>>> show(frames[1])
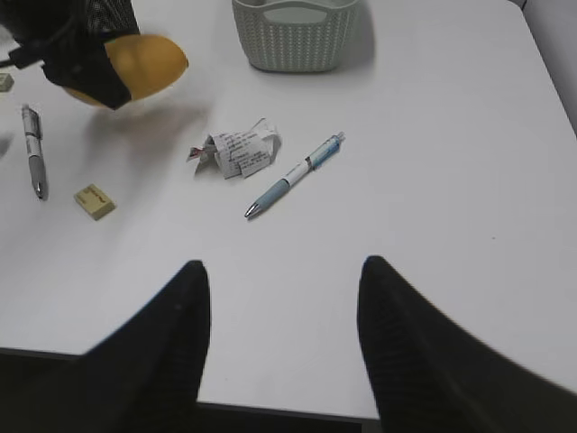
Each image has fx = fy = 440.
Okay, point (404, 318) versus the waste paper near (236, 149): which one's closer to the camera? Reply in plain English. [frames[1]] That would be point (404, 318).
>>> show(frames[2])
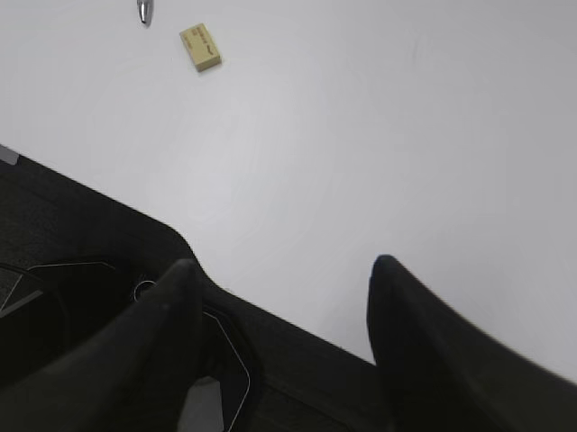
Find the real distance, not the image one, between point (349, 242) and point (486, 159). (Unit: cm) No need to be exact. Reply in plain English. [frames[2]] Roughly 12 cm in a straight line.
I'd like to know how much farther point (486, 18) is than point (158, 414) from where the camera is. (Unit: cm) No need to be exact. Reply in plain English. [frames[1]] It's 52 cm deeper.
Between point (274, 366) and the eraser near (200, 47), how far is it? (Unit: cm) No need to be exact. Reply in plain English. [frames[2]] Straight line: 78 cm.
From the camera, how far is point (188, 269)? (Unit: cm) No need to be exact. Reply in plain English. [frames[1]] 11 cm or so.
